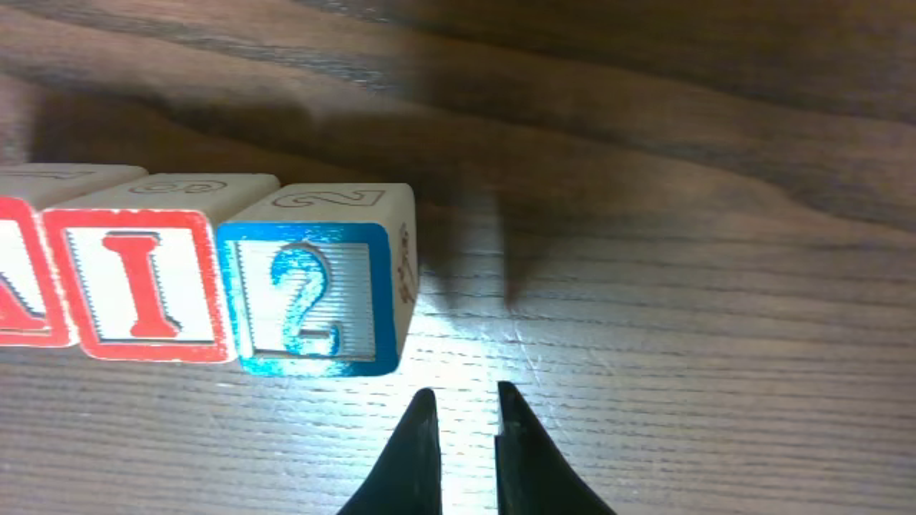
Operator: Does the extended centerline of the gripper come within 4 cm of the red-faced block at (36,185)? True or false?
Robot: false
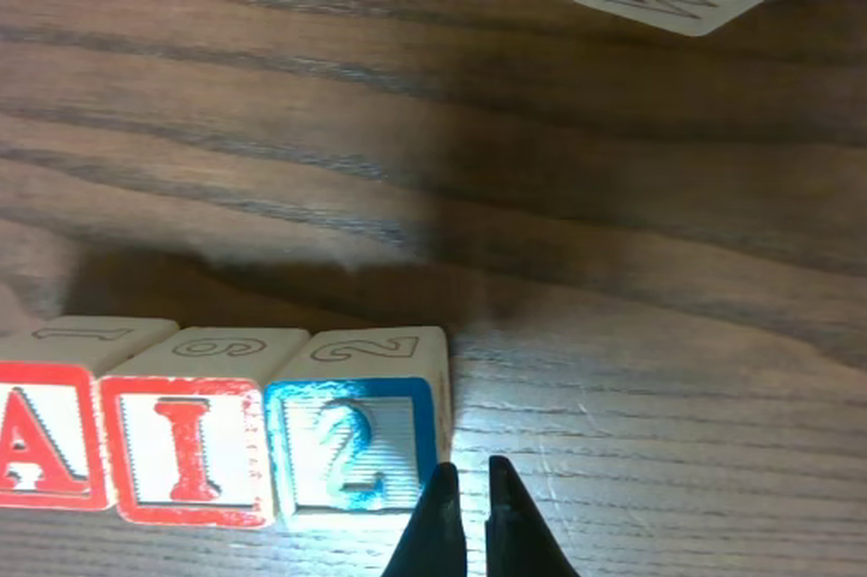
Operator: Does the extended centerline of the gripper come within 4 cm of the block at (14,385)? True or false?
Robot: false
